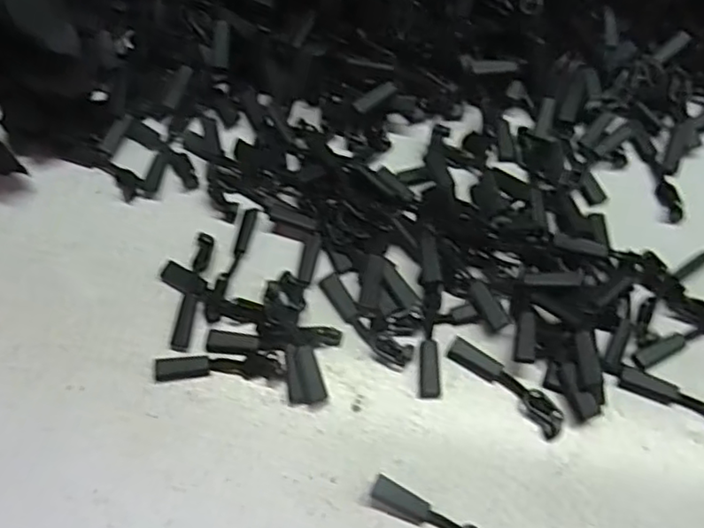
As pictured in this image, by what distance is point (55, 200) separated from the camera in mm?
316

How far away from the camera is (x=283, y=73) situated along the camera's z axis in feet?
1.08

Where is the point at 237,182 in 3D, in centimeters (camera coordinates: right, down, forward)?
(-5.6, -4.0, 31.8)

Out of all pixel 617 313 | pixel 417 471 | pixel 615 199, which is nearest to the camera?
pixel 417 471

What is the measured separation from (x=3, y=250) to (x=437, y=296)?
0.672 ft

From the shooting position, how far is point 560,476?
0.858ft

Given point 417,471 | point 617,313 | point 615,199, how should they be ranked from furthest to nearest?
point 615,199
point 617,313
point 417,471

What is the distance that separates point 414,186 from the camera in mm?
318

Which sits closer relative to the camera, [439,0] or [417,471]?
[417,471]

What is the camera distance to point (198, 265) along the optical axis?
0.973 ft

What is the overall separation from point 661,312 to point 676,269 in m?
0.02

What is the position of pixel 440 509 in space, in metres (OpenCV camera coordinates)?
(0.034, 0.095, 0.253)

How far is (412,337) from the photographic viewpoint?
0.28m

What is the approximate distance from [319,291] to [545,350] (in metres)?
0.10

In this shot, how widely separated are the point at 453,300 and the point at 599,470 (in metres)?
0.09

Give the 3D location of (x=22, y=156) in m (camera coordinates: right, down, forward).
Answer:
(-0.166, -0.054, 0.322)

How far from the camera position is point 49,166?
1.060ft

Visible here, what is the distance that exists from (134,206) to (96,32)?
10.0 cm

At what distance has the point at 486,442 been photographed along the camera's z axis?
267 millimetres

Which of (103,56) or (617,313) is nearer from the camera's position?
(617,313)

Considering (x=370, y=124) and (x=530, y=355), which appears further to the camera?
(x=370, y=124)

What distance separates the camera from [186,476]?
257mm

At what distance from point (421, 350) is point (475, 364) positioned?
0.079ft
